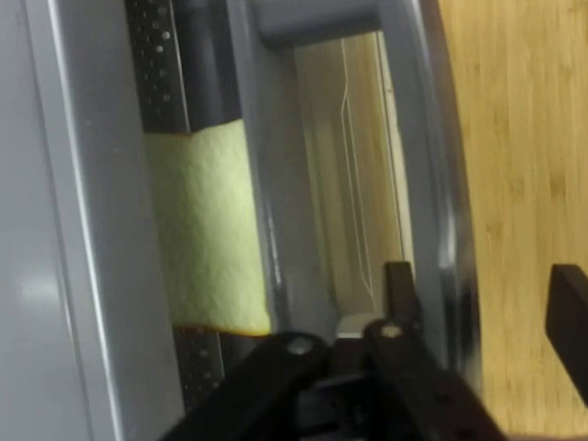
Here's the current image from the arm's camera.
Distance of the handle at pixel <429, 134> from the lens? Give it in cm. Digits only.
13.7
Is the slice at pixel <207, 226> less than 59 cm out from the lens?
yes
Is the spot at <511, 235> at less than 20 cm from the camera?
no
How far does the spot at <111, 270> lie from the point of view of this shot? Give it in cm. Digits only.
19.1
Compared with the spot at <512, 172>, is the spot at <106, 284> closer to the camera?
yes
Along the camera's viewing axis, how much farther is the spot at <525, 17> than the spot at <447, 298>? Give it in cm. Digits only.
21.4
What depth would a depth sensor at the camera report for the spot at <189, 433>? Give it in cm. Digits only.
9.7
How far do you reckon the spot at <525, 17> is from the spot at <111, 270>? Give it in cm. Digits only.
28.6
